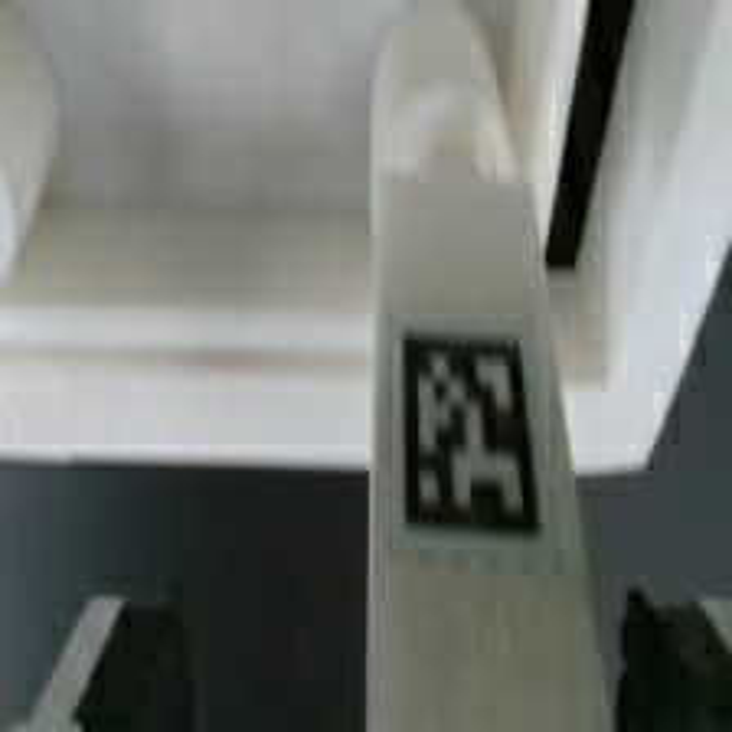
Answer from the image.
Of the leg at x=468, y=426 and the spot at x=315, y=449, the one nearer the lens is the leg at x=468, y=426.
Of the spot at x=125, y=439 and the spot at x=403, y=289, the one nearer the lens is the spot at x=403, y=289.
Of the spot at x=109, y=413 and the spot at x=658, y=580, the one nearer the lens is the spot at x=109, y=413.
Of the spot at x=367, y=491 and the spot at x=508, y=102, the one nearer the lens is the spot at x=508, y=102.
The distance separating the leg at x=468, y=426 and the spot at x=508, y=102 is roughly 7.0 cm.
